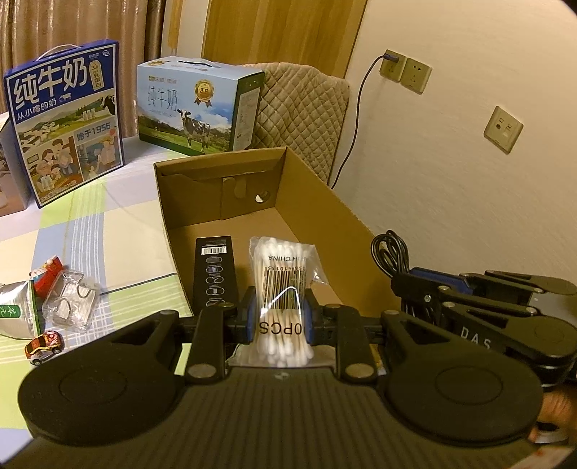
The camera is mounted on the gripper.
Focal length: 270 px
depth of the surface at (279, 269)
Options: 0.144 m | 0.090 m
0.144 m
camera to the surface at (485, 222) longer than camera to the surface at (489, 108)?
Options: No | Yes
Yes
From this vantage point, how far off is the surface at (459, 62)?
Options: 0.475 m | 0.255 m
0.475 m
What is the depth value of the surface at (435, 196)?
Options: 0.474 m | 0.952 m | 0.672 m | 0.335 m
0.672 m
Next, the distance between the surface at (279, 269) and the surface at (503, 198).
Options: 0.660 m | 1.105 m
0.660 m
